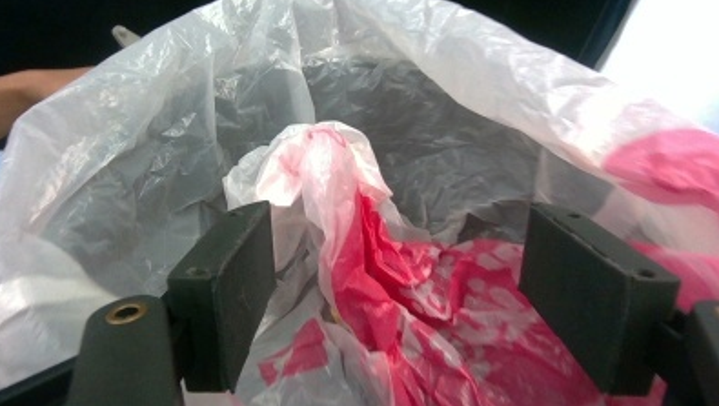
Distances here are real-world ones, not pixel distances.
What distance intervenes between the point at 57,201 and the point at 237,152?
9.6cm

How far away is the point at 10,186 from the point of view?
0.126 metres

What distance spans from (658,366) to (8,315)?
14.8 centimetres

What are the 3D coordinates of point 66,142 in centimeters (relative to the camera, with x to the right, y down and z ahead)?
(-11.0, -2.3, 14.9)

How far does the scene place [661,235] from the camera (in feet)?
0.414

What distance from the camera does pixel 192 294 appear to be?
6.8 centimetres

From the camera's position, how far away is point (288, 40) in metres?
0.225

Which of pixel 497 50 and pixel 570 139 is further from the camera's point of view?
pixel 497 50

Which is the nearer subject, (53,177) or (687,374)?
(687,374)

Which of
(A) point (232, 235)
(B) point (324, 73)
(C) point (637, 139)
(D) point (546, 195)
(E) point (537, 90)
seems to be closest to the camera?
(A) point (232, 235)

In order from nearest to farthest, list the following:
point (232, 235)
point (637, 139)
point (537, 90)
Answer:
point (232, 235) < point (637, 139) < point (537, 90)

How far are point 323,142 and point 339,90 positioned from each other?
94mm

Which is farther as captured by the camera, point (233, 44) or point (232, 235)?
point (233, 44)

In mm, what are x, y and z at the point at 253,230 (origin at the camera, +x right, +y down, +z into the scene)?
(-24, 6, 88)

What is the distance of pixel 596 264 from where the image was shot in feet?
0.246

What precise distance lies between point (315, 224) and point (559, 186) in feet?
0.400

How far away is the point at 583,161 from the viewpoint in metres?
0.136

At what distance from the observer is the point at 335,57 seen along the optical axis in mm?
242

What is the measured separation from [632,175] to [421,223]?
143mm

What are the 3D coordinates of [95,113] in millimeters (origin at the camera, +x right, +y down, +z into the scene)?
(-106, -36, 159)

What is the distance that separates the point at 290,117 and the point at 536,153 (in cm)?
14.2

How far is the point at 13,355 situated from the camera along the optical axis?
0.086 metres

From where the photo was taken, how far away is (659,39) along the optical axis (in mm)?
1157
